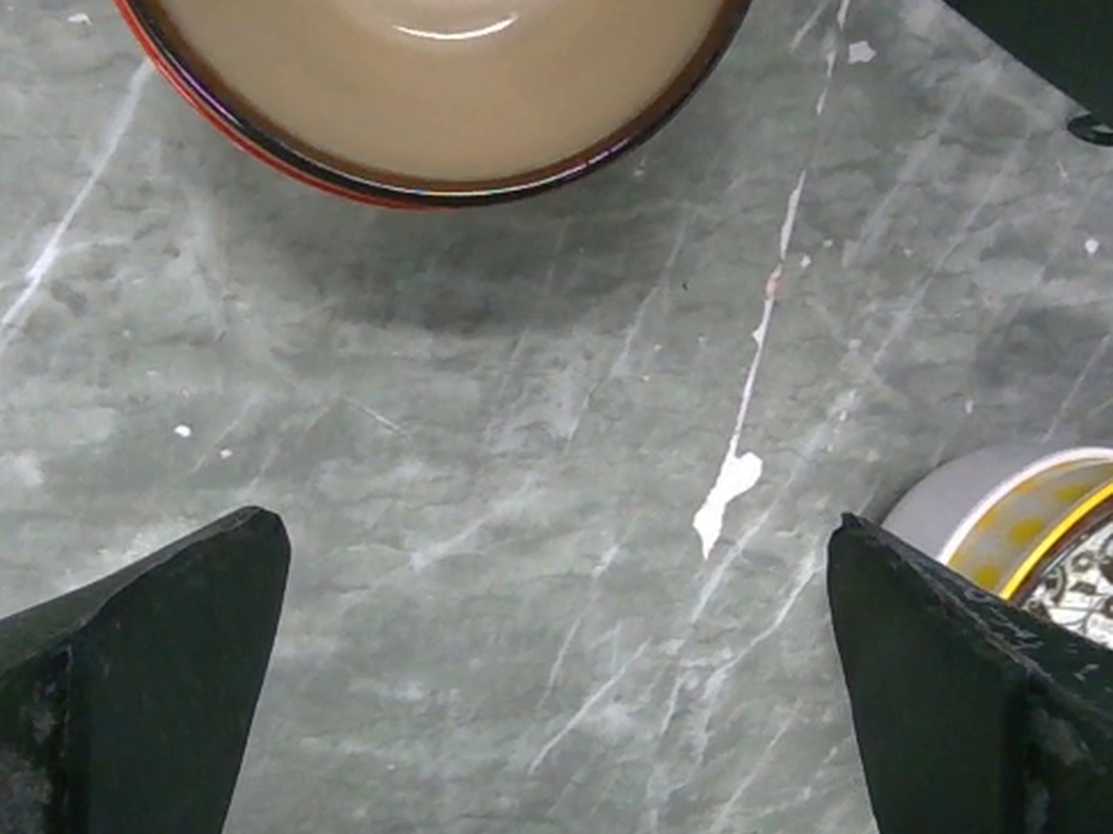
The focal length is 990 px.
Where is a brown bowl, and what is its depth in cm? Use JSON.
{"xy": [436, 24], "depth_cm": 20.8}
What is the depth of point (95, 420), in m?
0.229
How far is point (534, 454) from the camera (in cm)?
27.1
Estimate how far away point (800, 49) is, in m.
0.273
